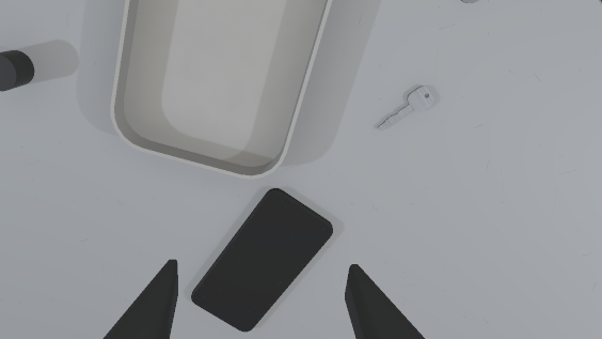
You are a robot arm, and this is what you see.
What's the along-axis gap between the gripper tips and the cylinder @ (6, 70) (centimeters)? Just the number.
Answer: 27.4
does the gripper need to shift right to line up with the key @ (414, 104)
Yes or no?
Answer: yes
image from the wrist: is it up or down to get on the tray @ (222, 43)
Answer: up
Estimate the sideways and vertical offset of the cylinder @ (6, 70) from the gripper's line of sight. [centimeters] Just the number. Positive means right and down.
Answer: (-20.5, -0.7)
